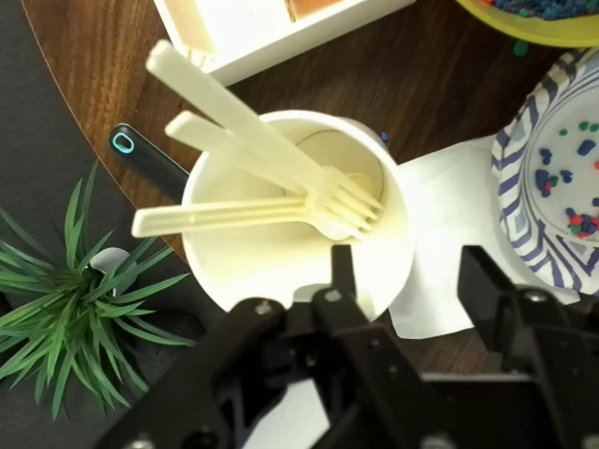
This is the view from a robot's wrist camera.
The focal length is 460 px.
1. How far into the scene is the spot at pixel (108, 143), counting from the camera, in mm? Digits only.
312
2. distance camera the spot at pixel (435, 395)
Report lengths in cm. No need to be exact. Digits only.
8
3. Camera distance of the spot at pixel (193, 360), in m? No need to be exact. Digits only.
0.10
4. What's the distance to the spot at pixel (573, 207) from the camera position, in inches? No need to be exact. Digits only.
11
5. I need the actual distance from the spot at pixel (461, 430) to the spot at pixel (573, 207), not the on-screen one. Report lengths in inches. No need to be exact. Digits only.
11
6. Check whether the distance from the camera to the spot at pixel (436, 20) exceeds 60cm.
No
